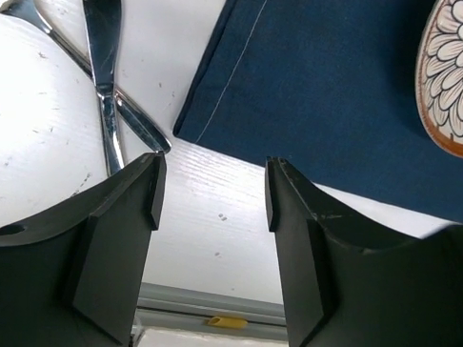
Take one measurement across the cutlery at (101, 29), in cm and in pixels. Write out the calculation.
Real size ≈ 2.1 cm
Edge pixels: (86, 32), (120, 27)
Size in the image = √((120 - 86)² + (32 - 27)²) = 34 px
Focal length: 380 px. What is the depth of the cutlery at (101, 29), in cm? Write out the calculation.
Distance = focal length · real size / size in the image = 380 · 2.1 / 34 = 23.5 cm
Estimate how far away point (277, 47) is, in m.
0.270
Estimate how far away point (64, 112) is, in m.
0.249
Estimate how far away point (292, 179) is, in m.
0.114
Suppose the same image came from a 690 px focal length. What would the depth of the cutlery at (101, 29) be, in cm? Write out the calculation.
Distance = focal length · real size / size in the image = 690 · 2.1 / 34 = 42.6 cm
